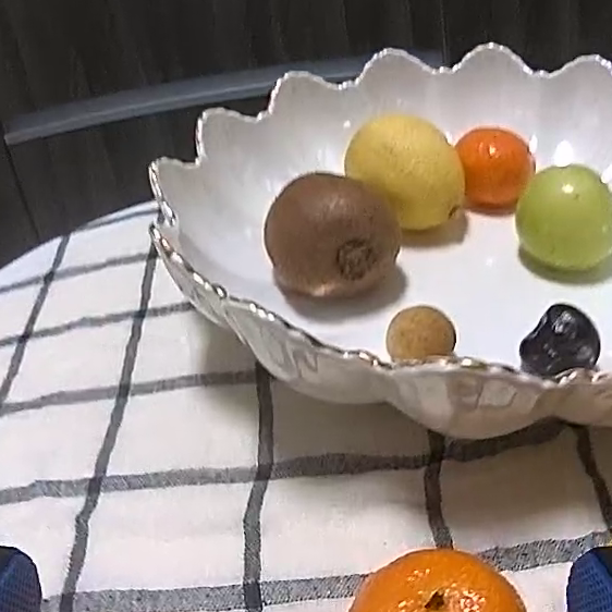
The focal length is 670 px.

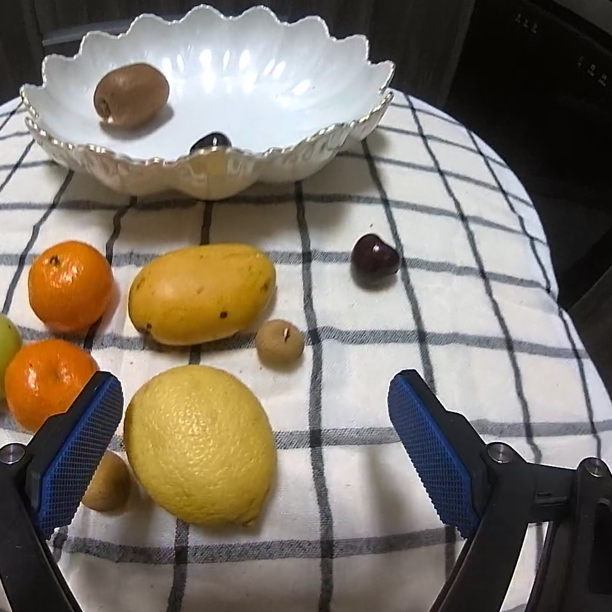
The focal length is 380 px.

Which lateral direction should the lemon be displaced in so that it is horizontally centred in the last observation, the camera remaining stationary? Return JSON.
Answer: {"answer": "right"}
